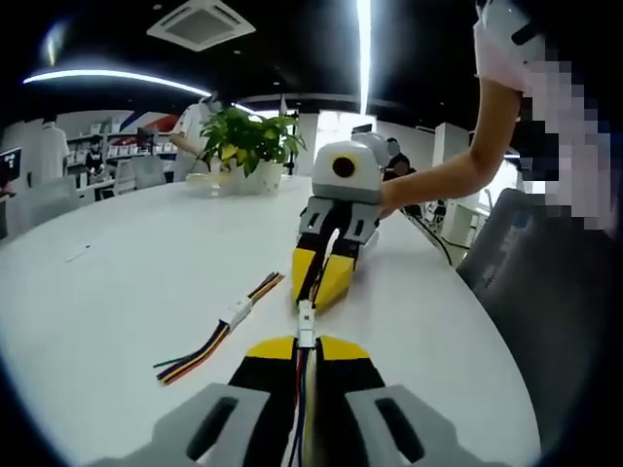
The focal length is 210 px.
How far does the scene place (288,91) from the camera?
4.348m

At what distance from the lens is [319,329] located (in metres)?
0.152

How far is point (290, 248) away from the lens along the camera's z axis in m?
0.294

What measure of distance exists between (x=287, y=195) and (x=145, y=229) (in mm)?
505

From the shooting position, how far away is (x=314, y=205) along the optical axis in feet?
0.736

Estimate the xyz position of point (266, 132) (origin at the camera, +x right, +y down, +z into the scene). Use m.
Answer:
(-0.142, -0.354, 0.596)

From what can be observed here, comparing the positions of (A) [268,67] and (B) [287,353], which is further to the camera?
(A) [268,67]

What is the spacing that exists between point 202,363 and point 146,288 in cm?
11.5

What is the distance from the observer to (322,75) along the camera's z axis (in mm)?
3364

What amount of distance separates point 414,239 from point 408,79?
419.9cm

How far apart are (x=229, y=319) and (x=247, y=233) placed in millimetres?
216

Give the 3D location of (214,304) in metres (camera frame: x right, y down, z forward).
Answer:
(-0.084, 0.056, 0.162)

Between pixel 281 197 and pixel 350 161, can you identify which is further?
pixel 281 197

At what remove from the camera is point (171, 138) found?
1.033 metres

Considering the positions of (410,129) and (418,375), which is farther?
(410,129)

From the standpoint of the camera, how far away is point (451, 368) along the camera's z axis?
0.351ft

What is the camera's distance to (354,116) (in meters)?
4.882

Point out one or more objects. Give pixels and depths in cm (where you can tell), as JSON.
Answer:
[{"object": "white table", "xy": [118, 273]}, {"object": "white connector", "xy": [232, 315], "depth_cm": 14.0}, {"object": "potted plant", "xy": [249, 144], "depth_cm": 58.7}]
